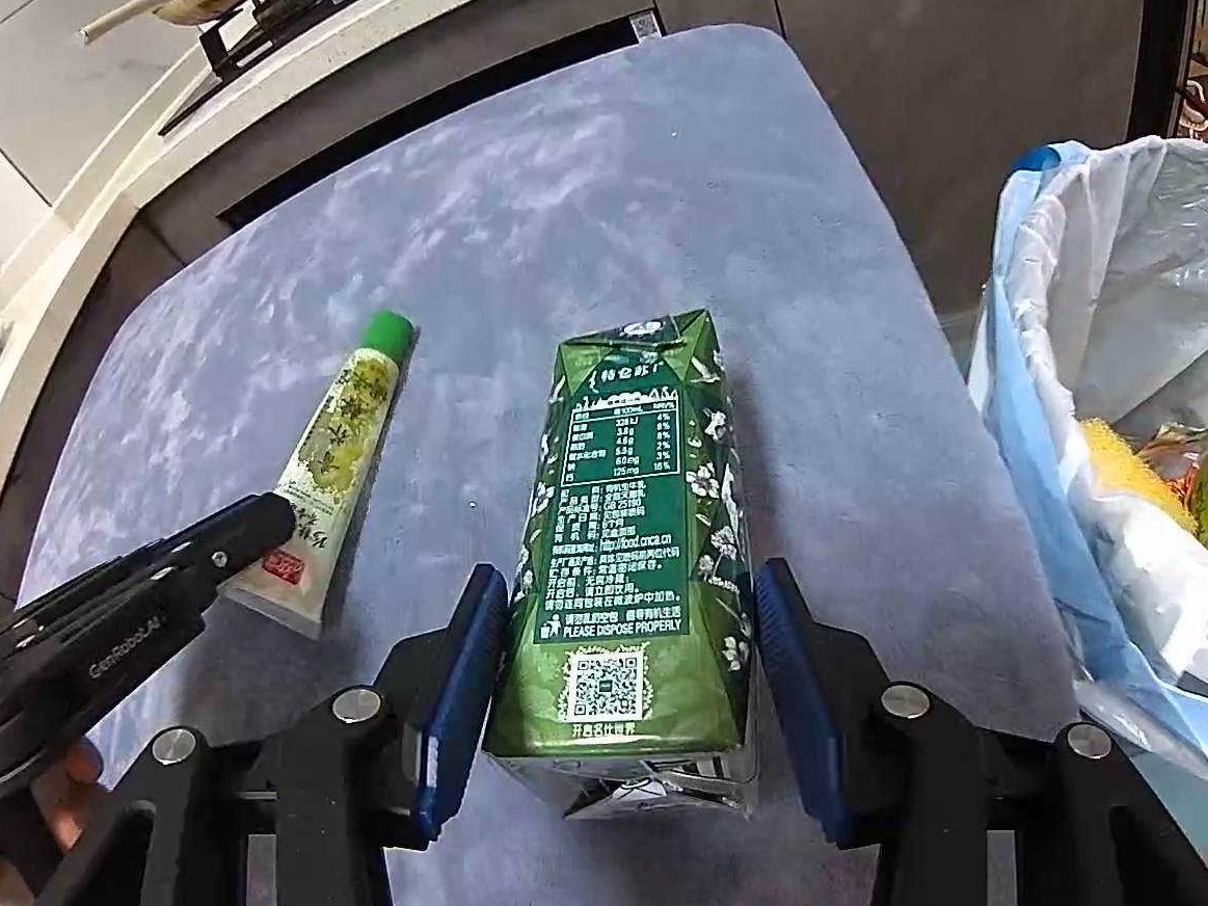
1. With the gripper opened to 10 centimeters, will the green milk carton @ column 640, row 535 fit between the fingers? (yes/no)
yes
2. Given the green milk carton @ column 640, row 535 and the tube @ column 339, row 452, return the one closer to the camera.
the green milk carton
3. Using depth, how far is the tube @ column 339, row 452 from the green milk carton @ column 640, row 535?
roughly 0.161 meters
